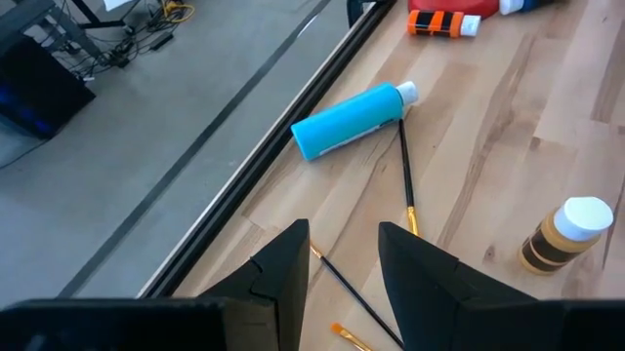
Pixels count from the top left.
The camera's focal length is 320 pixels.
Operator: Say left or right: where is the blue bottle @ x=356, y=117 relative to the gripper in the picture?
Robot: right
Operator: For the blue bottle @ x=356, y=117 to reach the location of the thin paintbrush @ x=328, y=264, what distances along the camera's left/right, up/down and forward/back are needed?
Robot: left 36 millimetres; down 164 millimetres; back 50 millimetres
